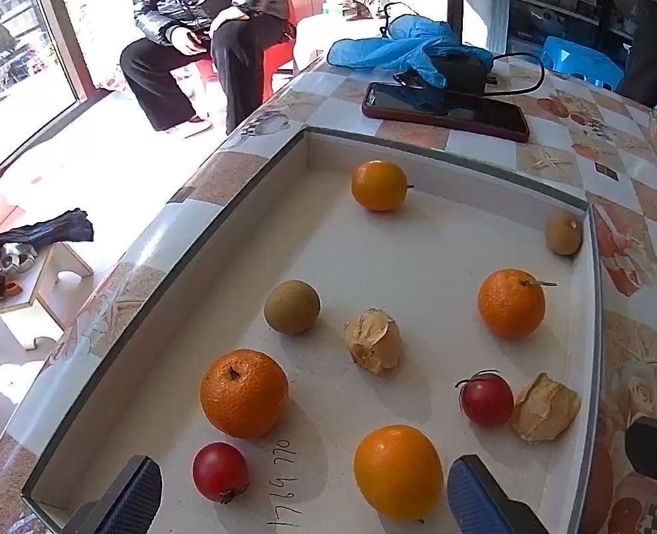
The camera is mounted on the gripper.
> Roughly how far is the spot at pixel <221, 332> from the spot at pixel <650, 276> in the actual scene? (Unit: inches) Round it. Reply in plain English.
About 12 in.
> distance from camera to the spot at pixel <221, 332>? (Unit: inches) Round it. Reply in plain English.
I'd estimate 8 in.
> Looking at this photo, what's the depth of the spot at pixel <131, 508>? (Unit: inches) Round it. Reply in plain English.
The depth is 3 in.
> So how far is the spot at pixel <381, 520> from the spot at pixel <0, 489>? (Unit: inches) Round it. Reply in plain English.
roughly 8 in
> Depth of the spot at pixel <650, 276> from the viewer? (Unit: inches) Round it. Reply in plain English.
Looks like 9 in.
